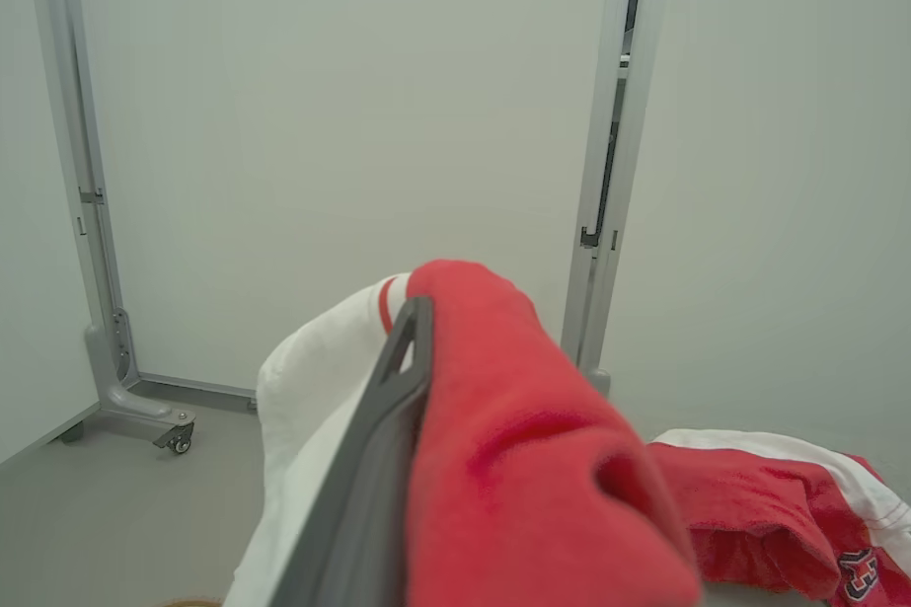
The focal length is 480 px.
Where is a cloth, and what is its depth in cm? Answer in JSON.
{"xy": [799, 521], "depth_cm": 29.0}
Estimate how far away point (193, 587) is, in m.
0.704
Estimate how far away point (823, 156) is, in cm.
72.1
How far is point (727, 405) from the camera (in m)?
0.851
